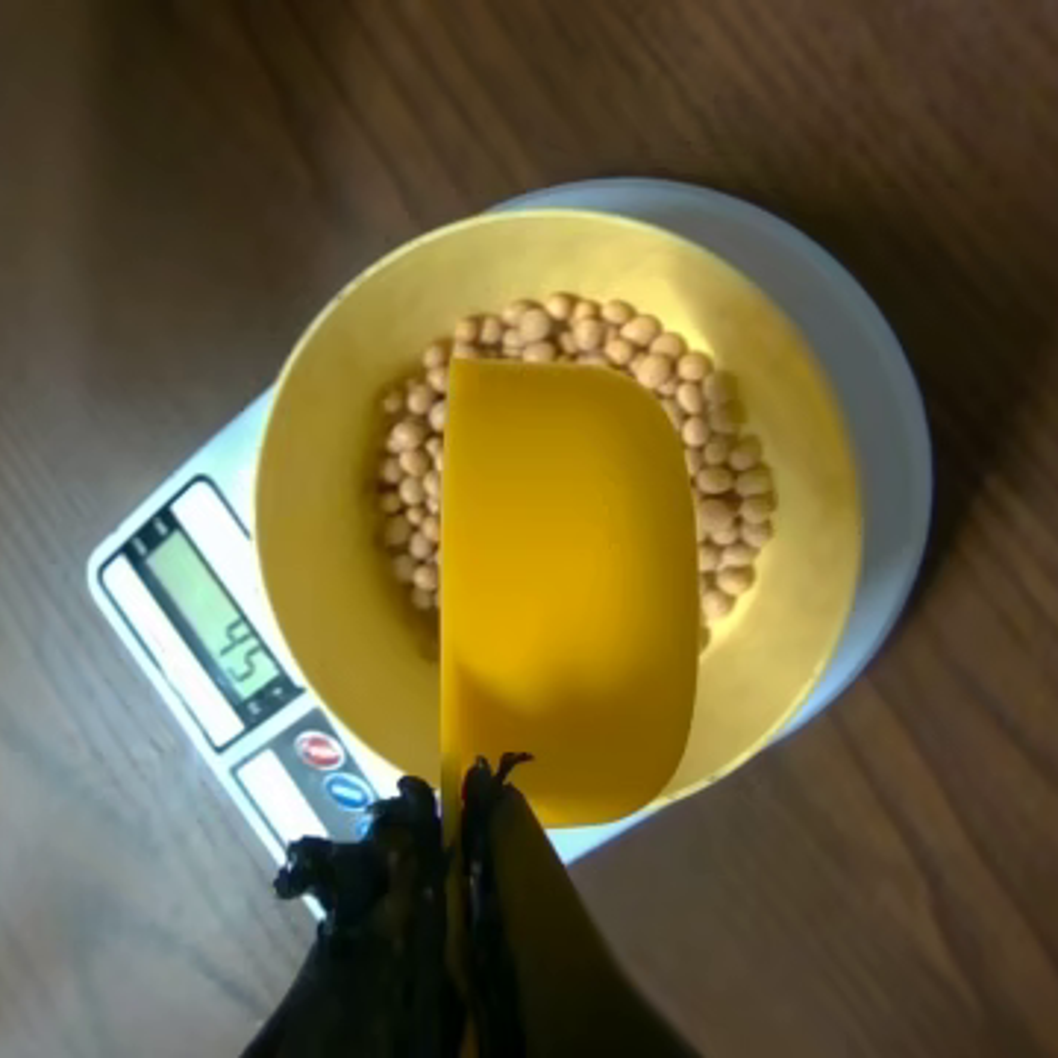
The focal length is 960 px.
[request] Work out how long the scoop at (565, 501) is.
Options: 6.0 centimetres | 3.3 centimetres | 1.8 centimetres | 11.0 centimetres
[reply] 6.0 centimetres
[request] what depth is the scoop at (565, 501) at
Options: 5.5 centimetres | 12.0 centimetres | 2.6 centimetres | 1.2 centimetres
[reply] 12.0 centimetres
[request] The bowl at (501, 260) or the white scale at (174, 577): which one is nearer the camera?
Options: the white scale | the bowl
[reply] the bowl
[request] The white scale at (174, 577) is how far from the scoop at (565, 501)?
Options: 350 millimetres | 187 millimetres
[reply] 187 millimetres
